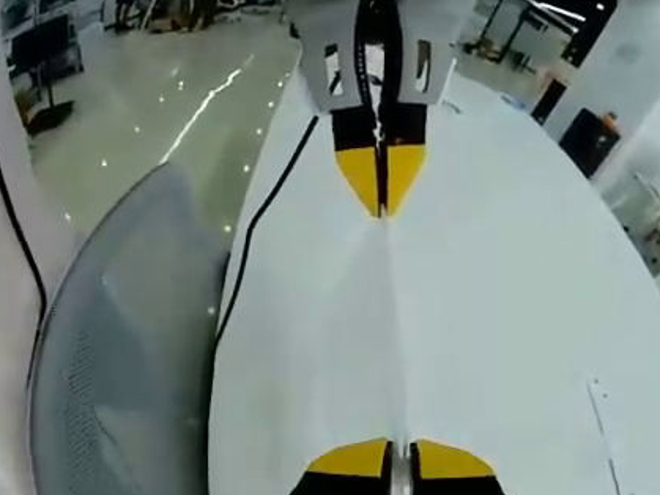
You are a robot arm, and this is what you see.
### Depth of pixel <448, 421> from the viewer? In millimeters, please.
The depth is 343 millimeters.

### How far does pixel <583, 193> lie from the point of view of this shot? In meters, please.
Looks like 0.929 meters.

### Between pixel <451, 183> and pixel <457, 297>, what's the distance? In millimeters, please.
I'd say 323 millimeters.

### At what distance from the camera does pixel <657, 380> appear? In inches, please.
Depth: 16.5 inches.

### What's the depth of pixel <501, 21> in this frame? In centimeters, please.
Pixel <501, 21> sits about 446.0 centimeters away.

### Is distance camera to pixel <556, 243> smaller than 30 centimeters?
nope

